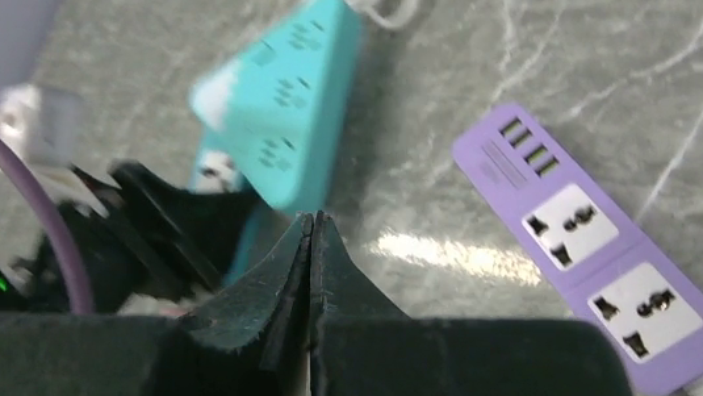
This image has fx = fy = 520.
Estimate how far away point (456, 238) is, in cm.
31.4
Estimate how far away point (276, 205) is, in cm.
31.0
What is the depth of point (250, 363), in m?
0.046
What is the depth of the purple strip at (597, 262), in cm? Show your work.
Actual span ≈ 15.6 cm
Endpoints: (472, 128), (701, 374)
Apparent span = √((701 − 472)² + (374 − 128)²) = 336 px
Depth = focal length × actual span ÷ apparent span = 520 × 15.6 ÷ 336 = 24.1 cm
